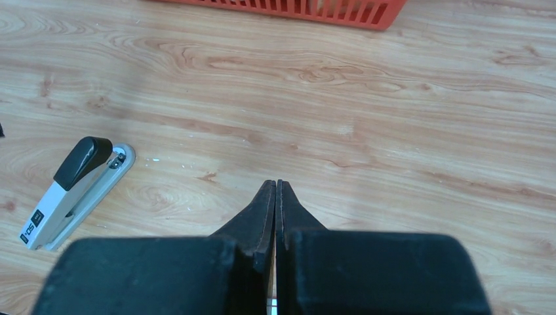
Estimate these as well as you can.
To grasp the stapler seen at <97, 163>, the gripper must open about 0.060 m.
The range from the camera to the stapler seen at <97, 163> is 0.314 m.
